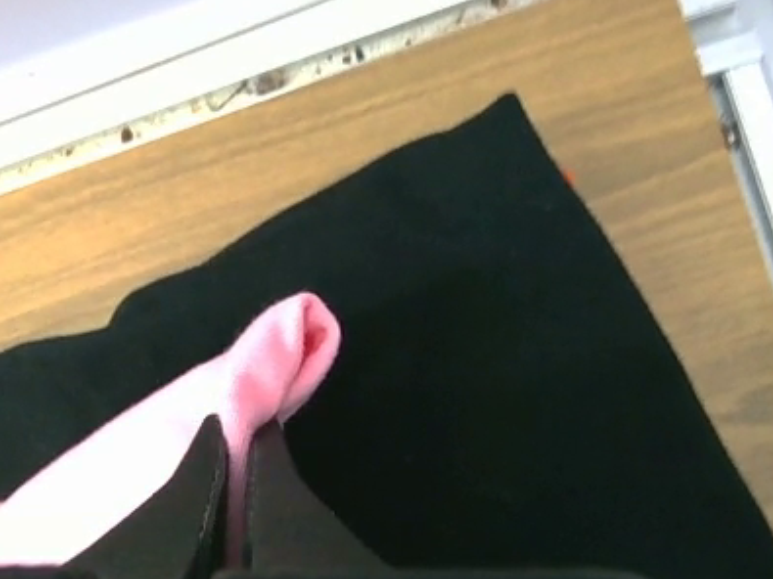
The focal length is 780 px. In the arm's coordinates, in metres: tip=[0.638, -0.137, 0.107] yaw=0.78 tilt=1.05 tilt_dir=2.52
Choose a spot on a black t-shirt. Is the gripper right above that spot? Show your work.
Black t-shirt: pixel (505, 329)
Going straight down, the gripper lands at: (335, 439)
Gap right in the image ~ 0.049 m
Gap up in the image ~ 0.024 m
Image right, in the arm's axes = (cos(yaw), sin(yaw)) = (cos(0.78), sin(0.78)) = (0.711, 0.703)
Image up, in the arm's axes = (-sin(yaw), cos(yaw)) = (-0.703, 0.711)
Move = gap right * image right + gap up * image up = 0.049 * (0.711, 0.703) + 0.024 * (-0.703, 0.711) = (0.018, 0.052) m
New position = tip + move = (0.638, -0.137) + (0.018, 0.052) = (0.656, -0.085) m
Length of the move = sqrt(0.018**2 + 0.052**2) = 0.055 m
Lined up (within 0.02 m)? 0.055 >= 0.02, so no
